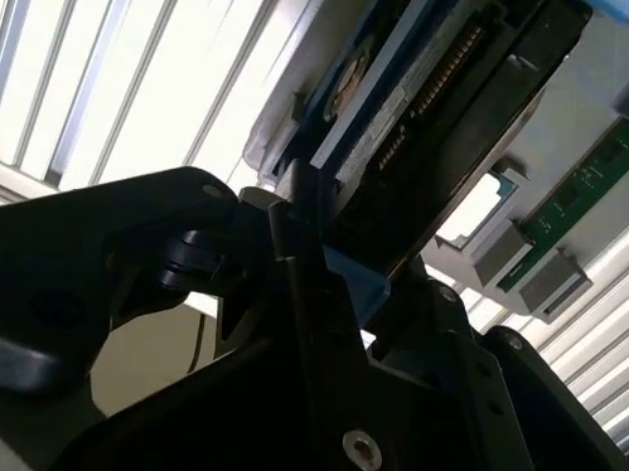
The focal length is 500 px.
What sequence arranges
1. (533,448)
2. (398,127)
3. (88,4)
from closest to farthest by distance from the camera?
(533,448), (398,127), (88,4)

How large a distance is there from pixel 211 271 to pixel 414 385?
0.05m

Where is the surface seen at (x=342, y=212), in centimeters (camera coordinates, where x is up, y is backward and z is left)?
(0.6, -12.4, -0.7)

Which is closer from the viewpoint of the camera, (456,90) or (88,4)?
(456,90)

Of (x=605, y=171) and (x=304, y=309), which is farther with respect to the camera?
(x=605, y=171)

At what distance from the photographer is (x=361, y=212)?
0.12 metres

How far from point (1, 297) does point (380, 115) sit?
0.09 m

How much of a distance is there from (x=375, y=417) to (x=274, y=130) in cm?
19.7

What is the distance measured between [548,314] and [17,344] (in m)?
0.28

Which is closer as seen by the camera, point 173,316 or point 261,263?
point 261,263

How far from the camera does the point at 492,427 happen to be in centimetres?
7.9

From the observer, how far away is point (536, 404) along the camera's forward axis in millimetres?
101

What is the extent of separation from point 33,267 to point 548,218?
0.25m

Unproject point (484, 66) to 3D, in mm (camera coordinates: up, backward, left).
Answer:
(39, -112, -39)

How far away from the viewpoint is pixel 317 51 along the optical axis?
23.6 centimetres

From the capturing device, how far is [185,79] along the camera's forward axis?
24.7cm

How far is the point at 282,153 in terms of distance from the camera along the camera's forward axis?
0.21 metres

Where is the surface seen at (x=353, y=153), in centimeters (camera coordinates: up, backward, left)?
(2.2, -13.5, -1.1)

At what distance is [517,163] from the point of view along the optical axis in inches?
10.04

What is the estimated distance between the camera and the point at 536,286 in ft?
0.94

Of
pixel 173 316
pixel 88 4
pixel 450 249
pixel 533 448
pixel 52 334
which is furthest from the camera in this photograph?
pixel 173 316

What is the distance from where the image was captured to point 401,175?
0.12m

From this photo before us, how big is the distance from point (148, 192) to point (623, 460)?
0.10 meters
